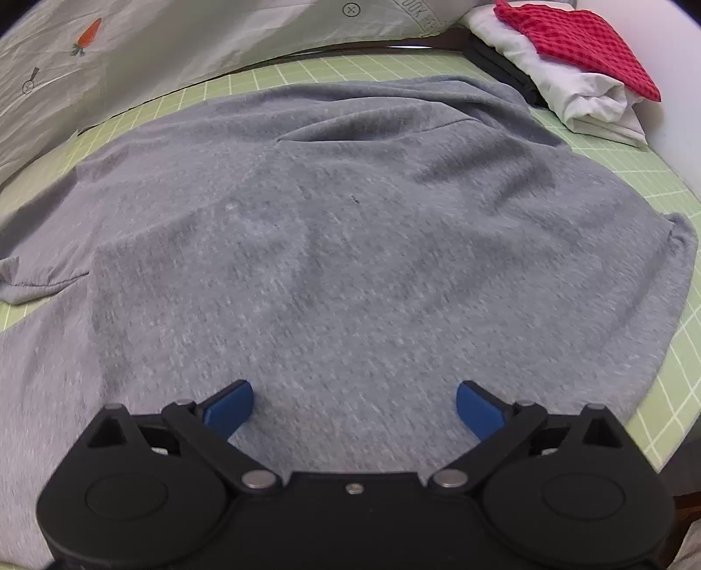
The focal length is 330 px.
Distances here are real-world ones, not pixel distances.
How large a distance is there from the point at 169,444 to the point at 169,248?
5.84 inches

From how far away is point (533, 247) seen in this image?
0.647 feet

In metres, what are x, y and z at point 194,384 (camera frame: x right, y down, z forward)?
(-0.087, 0.043, 0.154)

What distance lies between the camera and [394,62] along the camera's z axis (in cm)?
42.6

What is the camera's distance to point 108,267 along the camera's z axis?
0.168 m

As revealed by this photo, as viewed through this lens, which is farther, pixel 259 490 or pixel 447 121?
pixel 447 121

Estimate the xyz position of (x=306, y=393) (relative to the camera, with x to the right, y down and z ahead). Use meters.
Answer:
(-0.026, 0.044, 0.155)

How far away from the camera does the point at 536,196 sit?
0.720 feet

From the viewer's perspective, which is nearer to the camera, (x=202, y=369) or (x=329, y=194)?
(x=202, y=369)

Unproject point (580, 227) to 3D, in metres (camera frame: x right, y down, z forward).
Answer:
(0.164, -0.056, 0.198)

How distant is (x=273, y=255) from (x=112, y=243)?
116 mm

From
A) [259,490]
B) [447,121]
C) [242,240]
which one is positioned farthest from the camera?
[447,121]

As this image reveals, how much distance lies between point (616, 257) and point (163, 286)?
311mm

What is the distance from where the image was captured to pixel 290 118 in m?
0.263

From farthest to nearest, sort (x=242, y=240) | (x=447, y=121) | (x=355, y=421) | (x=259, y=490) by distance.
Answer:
(x=447, y=121) → (x=242, y=240) → (x=355, y=421) → (x=259, y=490)

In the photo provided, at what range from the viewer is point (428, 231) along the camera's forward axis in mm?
197

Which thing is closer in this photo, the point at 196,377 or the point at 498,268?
the point at 196,377

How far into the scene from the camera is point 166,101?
37.3cm

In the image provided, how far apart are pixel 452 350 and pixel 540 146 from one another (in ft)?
0.639

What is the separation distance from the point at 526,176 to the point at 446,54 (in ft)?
1.502

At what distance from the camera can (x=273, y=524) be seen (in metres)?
0.043

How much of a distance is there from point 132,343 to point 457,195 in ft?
0.772

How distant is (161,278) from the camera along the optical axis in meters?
0.177
